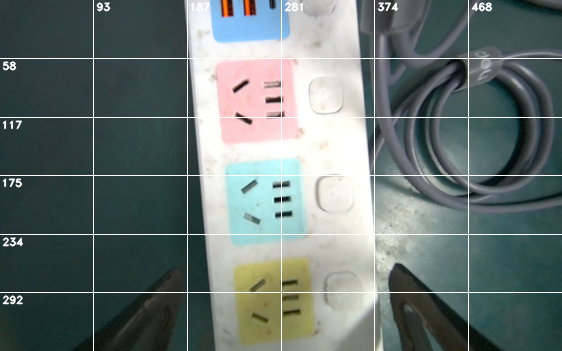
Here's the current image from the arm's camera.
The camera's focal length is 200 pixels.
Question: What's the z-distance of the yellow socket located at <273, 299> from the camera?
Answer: 8.6 centimeters

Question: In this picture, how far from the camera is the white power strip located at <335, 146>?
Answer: 8.8 centimeters

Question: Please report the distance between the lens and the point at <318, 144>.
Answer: 8.7 centimeters

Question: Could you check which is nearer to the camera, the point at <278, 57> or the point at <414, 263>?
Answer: the point at <278, 57>

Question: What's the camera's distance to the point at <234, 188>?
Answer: 8.6 centimeters

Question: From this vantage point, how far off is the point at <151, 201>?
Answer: 11.5 centimeters

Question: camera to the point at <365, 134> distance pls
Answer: 8.9 centimeters

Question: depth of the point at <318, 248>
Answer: 8.7 centimeters

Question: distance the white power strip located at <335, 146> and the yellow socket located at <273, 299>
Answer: 6.9 centimeters

